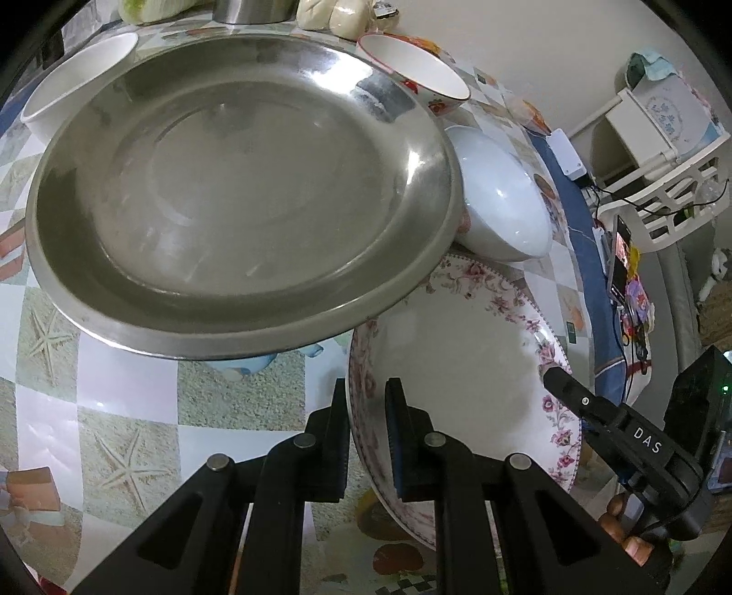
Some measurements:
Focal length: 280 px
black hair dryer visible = False
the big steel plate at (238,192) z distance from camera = 121 mm
